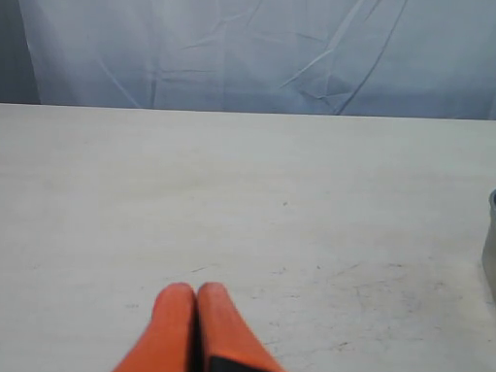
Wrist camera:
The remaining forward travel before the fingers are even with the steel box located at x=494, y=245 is 23.4 cm.
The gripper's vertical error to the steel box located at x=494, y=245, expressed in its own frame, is 9.6 cm down.
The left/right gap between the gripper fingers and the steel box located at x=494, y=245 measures 23.4 cm right.
